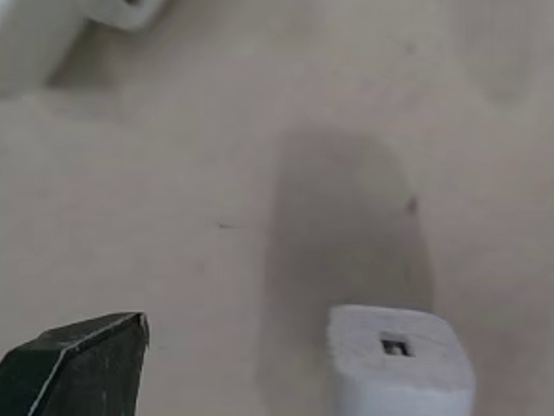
Input: How far off is the spot at (551, 280) from whoever took this picture? Measure in centimeters.
Output: 14.9 centimetres
Input: So how far away from us is the spot at (428, 42) in this picture? Measure in centimeters.
Output: 14.2 centimetres
Input: Estimate how far from the lens the spot at (490, 70) is. Measure in centimeters.
Output: 14.3 centimetres
Input: I want to know how far the spot at (460, 341) is from the camera. Measure in centimeters.
Output: 15.1 centimetres
